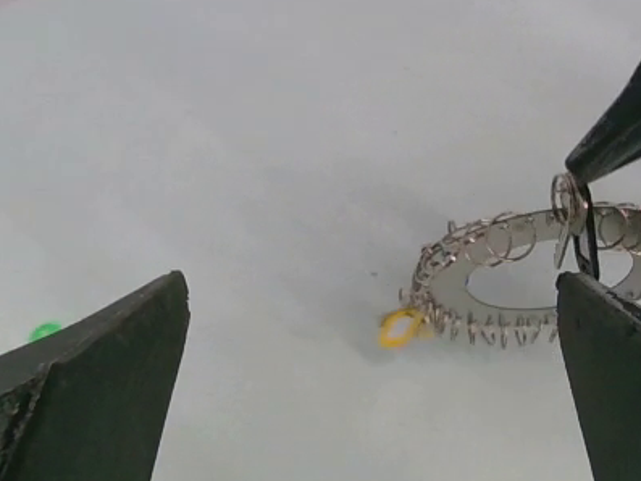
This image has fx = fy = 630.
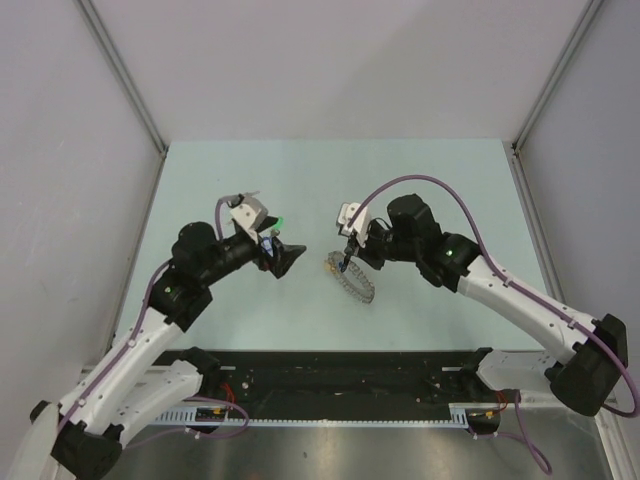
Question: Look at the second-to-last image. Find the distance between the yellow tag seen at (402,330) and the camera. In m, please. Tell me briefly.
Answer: 0.409 m, roughly.

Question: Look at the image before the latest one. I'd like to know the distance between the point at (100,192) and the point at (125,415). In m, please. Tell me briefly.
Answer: approx 0.415 m

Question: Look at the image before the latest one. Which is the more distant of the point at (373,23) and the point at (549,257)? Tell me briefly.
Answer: The point at (373,23), I'd say.

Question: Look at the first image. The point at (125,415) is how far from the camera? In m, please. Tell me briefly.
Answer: Around 0.118 m.

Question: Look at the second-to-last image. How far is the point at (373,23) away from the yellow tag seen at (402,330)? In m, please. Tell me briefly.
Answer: Somewhere around 0.324 m.

